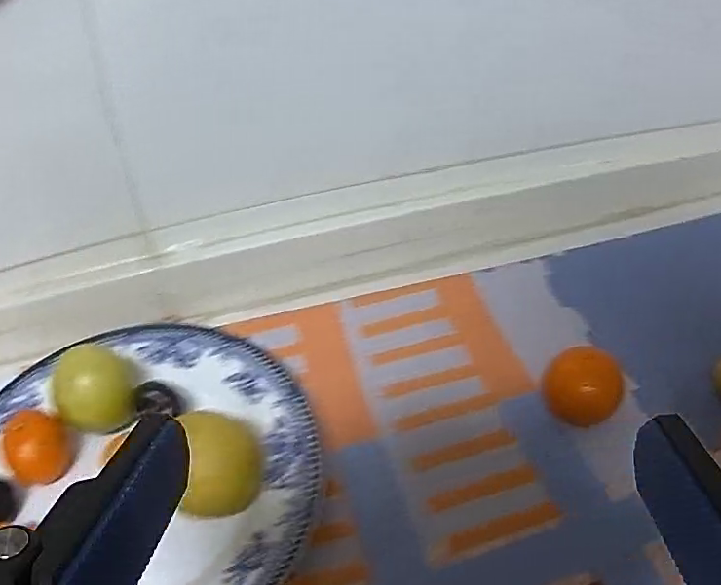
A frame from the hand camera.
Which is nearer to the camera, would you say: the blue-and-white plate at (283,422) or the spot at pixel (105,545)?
spot at pixel (105,545)

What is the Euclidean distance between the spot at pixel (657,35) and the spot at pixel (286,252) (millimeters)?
299

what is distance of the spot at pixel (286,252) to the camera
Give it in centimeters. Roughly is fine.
37

